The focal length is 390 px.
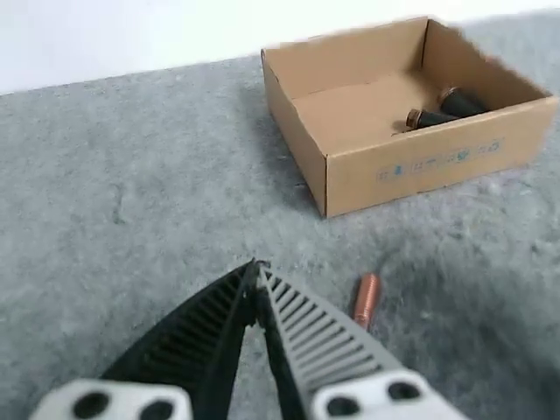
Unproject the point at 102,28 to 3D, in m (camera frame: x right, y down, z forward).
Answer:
(-0.174, -0.179, 0.388)

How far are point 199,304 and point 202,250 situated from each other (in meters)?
0.141

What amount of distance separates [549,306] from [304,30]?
0.338 m

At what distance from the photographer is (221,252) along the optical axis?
0.243 metres

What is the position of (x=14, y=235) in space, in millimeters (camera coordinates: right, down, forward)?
(-183, 17, 272)

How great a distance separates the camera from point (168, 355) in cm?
8.7

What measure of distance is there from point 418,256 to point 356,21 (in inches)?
11.49

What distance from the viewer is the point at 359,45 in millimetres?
332

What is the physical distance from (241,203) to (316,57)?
0.147 m

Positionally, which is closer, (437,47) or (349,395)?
(349,395)

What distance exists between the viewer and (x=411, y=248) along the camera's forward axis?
0.758 ft

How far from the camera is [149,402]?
0.069m

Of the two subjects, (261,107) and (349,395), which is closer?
(349,395)

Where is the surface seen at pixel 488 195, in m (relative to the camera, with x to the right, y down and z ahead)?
(0.133, -0.010, 0.254)

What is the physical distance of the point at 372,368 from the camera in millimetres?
81

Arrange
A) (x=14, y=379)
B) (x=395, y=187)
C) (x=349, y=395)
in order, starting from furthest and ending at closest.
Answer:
1. (x=395, y=187)
2. (x=14, y=379)
3. (x=349, y=395)

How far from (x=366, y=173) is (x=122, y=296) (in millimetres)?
159

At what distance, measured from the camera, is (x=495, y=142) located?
24.3 centimetres

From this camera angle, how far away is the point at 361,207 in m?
0.252

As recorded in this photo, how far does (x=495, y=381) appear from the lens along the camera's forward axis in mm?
178

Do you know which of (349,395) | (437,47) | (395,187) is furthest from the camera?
(437,47)

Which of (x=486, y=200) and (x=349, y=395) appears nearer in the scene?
(x=349, y=395)

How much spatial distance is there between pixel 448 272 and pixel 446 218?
0.041m
